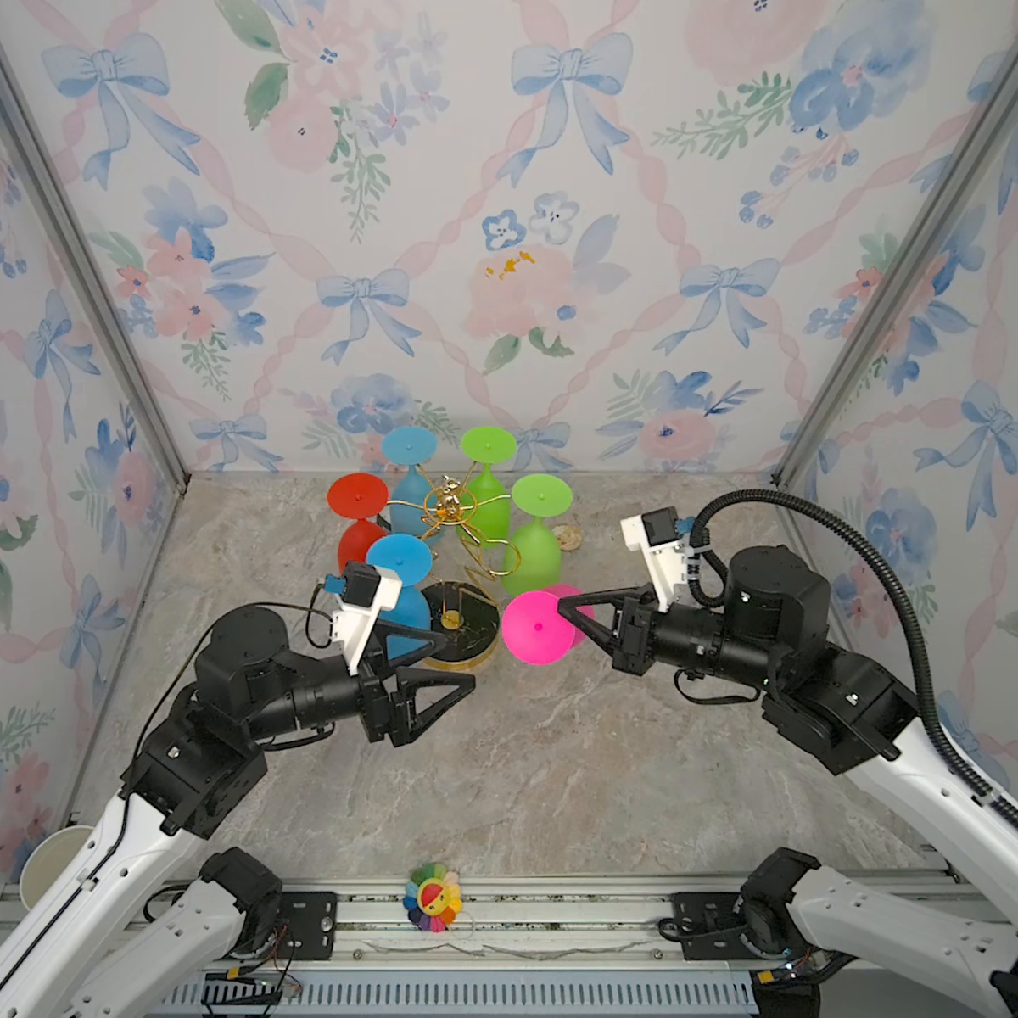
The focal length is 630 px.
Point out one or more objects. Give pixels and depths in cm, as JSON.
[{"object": "rainbow flower toy", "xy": [433, 897], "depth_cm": 76.7}]
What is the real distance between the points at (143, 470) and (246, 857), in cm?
74.6
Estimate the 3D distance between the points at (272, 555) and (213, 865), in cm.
55.4
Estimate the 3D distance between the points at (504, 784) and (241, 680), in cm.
52.4
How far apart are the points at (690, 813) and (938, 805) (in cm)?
44.6
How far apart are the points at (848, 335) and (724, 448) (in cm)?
27.4
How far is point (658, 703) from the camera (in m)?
0.945
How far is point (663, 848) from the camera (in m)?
0.819
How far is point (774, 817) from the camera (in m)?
0.842
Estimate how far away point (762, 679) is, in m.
0.527
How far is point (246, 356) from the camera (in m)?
1.066
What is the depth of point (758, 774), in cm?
87.9
